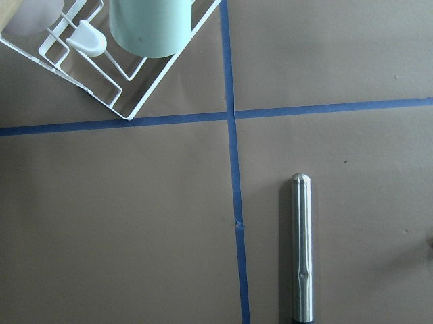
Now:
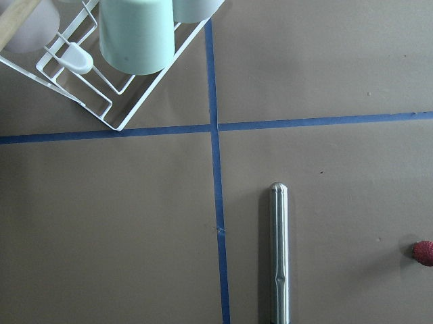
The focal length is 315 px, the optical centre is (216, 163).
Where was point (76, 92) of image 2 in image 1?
[81, 78]
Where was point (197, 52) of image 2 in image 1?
[212, 34]
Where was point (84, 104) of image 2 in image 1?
[91, 92]
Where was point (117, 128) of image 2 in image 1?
[127, 117]
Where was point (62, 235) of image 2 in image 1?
[72, 232]
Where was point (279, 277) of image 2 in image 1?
[301, 273]
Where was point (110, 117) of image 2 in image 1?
[120, 105]
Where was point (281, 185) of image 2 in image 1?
[303, 176]
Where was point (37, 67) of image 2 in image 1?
[39, 51]
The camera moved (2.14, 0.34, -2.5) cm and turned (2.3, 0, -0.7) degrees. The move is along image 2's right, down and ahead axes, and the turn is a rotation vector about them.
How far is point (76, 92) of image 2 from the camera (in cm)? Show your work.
Match in image 1: (81, 78)
Lens distortion: small
Without the rotation = (81, 78) rotated by (-2.3, 0, 0.7) degrees = (83, 90)
Shift in x = 83 − 76 = 7 px, too small to triangulate
Estimated depth ≈ 40.2 cm
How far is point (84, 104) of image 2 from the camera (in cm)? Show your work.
Match in image 1: (91, 92)
Lens distortion: small
Without the rotation = (91, 92) rotated by (-2.3, 0, 0.7) degrees = (93, 104)
Shift in x = 93 − 84 = 9 px, too small to triangulate
Estimated depth ≈ 39.7 cm
